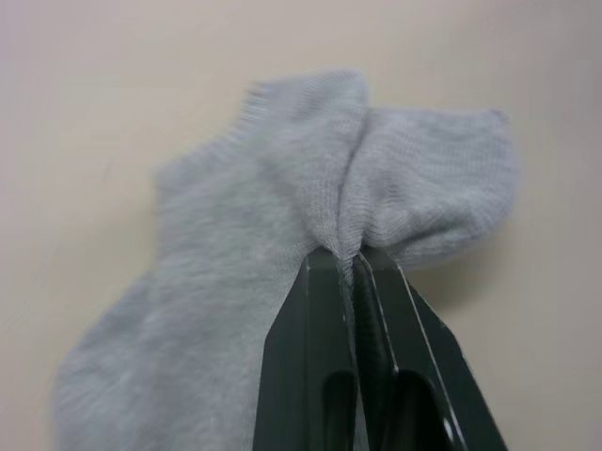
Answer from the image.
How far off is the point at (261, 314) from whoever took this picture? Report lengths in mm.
96 millimeters
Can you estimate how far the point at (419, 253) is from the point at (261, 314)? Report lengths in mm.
44 millimeters
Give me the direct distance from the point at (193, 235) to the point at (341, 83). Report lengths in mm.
70 millimeters
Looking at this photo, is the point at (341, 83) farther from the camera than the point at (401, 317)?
yes
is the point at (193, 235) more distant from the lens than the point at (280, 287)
yes
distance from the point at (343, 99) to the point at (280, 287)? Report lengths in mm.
62 millimeters
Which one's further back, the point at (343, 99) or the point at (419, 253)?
the point at (343, 99)
